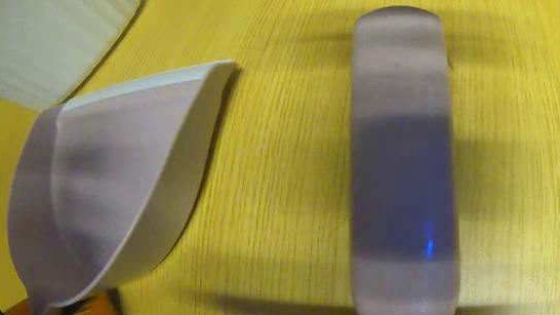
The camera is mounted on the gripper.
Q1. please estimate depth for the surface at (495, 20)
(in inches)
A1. 5.5 inches

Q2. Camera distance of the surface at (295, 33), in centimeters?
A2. 17.9 centimeters

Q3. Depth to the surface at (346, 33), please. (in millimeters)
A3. 167 millimeters

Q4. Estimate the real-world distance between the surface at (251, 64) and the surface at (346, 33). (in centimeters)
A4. 5.5 centimeters

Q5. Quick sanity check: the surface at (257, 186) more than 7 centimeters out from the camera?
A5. yep

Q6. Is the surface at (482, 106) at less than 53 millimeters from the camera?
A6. nope

